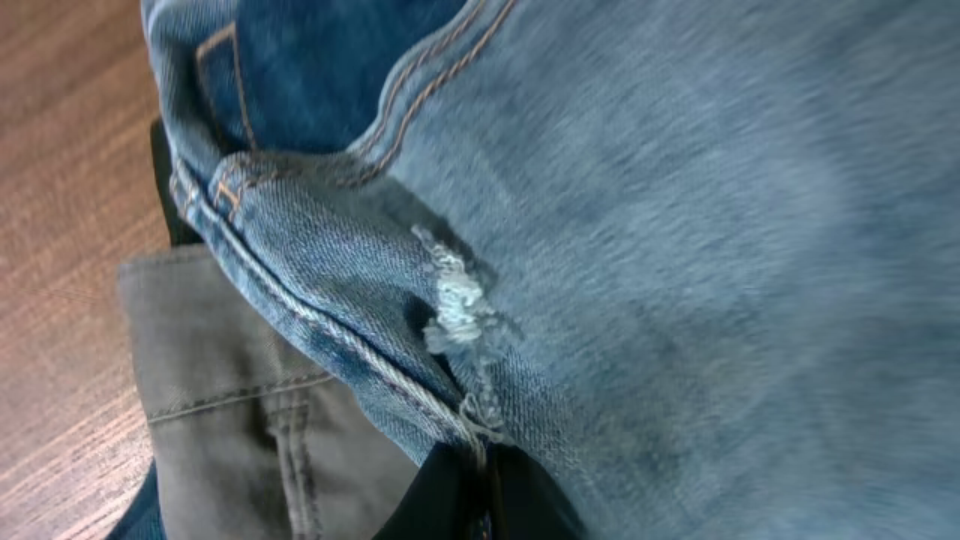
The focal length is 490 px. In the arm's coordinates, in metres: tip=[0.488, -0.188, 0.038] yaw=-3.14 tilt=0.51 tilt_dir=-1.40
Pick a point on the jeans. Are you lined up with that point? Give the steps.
Jeans: at (608, 267)
Where the gripper would land: (487, 408)
Offset right in the image ~ 0.031 m
Offset up in the image ~ 0.037 m
Image right, in the arm's axes = (cos(yaw), sin(yaw)) = (cos(-3.14), sin(-3.14)) = (-1.000, -0.002)
Image up, in the arm's axes = (-sin(yaw), cos(yaw)) = (0.002, -1.000)
Move = offset right * image right + offset up * image up = 0.031 * (-1.000, -0.002) + 0.037 * (0.002, -1.000) = (-0.031, -0.037) m
Goal = tip + move = (0.488, -0.188) + (-0.031, -0.037) = (0.457, -0.225) m
Length of the move = sqrt((-0.031)**2 + (-0.037)**2) = 0.048 m
Lined up (within 0.02 m)? 0.048 >= 0.02, so no
